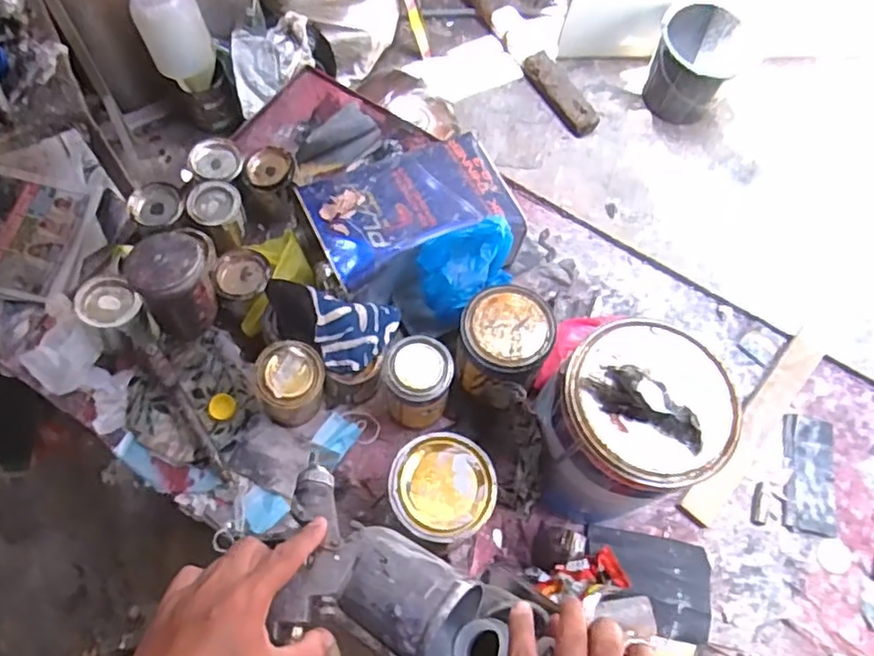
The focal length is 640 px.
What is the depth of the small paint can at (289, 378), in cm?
71.9
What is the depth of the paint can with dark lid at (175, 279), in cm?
71.8
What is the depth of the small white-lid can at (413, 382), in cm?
72.8
